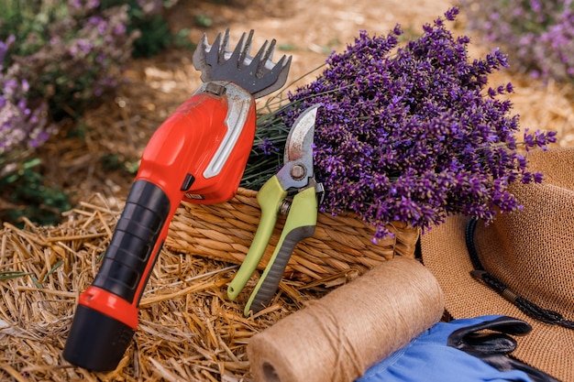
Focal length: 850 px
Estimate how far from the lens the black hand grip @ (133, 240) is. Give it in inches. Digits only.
27.7
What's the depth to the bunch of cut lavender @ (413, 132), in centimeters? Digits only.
77.9
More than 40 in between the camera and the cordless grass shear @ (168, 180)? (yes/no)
No.
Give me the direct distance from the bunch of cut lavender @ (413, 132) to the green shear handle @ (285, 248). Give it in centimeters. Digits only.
16.2
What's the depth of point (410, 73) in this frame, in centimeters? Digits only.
84.7
